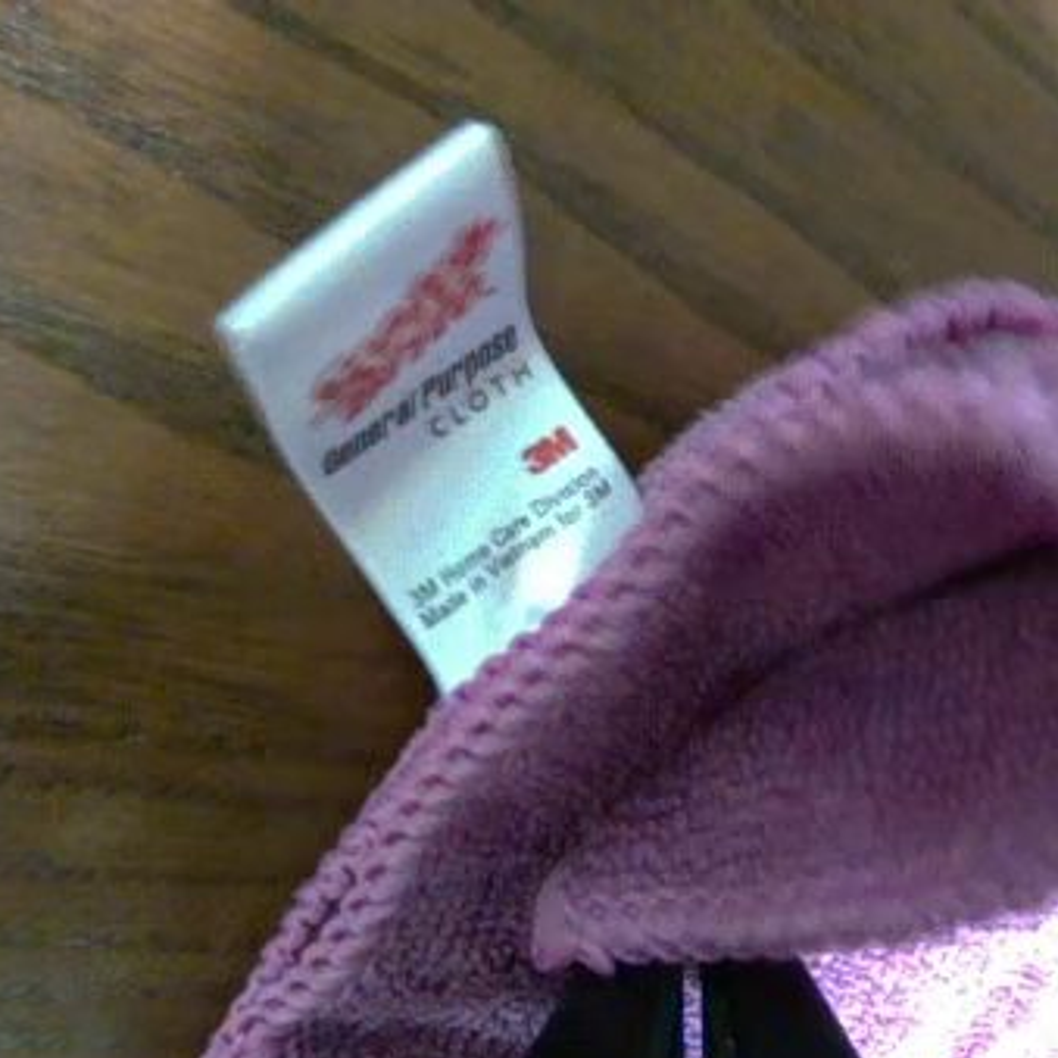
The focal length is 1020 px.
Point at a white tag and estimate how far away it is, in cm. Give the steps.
Location: (447, 450)
Edges: (338, 218), (584, 576)
Apparent size = sqrt((584 - 338)^2 + (576 - 218)^2) = 434 px
Actual size: about 3.1 cm
Distance from the camera = focal length * actual size / apparent size = 1020 * 3.1 / 434 = 7.3 cm
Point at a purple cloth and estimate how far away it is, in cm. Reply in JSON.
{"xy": [1050, 703], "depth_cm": 8.7}
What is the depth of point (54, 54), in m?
0.060
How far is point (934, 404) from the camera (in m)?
0.082
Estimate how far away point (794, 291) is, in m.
0.090
